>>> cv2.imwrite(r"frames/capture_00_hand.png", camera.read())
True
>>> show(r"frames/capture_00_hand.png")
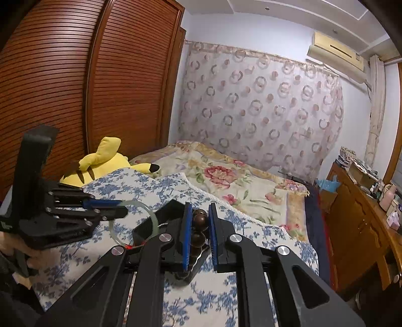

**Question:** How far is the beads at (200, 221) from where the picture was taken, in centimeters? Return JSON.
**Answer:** {"estimate_cm": 10.6}

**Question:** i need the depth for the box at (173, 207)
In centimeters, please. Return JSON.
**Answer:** {"estimate_cm": 33.6}

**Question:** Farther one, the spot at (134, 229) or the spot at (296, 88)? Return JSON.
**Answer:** {"estimate": "spot at (296, 88)"}

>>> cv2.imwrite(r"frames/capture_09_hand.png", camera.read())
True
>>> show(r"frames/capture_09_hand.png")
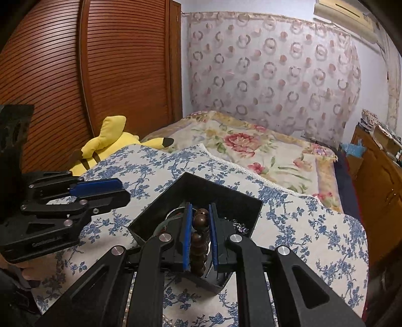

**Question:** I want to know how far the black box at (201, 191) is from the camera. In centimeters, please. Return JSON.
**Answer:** {"estimate_cm": 24.1}

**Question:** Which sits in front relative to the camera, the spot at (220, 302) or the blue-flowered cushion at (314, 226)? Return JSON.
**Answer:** {"estimate": "spot at (220, 302)"}

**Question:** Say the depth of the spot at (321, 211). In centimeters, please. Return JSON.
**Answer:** {"estimate_cm": 23.0}

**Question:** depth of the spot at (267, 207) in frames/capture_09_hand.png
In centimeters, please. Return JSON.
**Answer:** {"estimate_cm": 25.4}

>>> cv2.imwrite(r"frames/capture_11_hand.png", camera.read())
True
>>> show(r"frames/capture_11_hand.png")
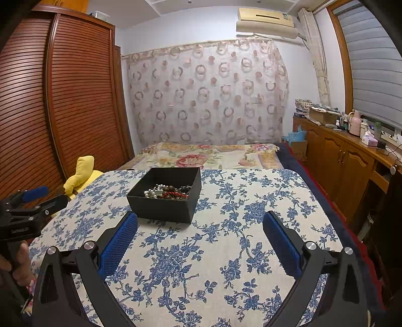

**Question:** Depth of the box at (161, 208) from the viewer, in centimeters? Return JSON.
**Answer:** {"estimate_cm": 27.3}

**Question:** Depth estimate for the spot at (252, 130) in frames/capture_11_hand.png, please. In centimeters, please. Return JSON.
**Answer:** {"estimate_cm": 205.4}

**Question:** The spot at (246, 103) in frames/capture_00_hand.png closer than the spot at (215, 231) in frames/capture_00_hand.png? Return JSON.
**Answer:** {"estimate": false}

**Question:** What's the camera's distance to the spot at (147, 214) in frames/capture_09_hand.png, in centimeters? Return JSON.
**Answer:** {"estimate_cm": 18.9}

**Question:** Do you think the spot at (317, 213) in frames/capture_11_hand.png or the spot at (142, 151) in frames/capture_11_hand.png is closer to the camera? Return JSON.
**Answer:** {"estimate": "spot at (317, 213) in frames/capture_11_hand.png"}

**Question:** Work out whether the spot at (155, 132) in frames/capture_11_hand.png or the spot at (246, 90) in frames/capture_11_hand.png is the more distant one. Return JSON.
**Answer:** {"estimate": "spot at (155, 132) in frames/capture_11_hand.png"}

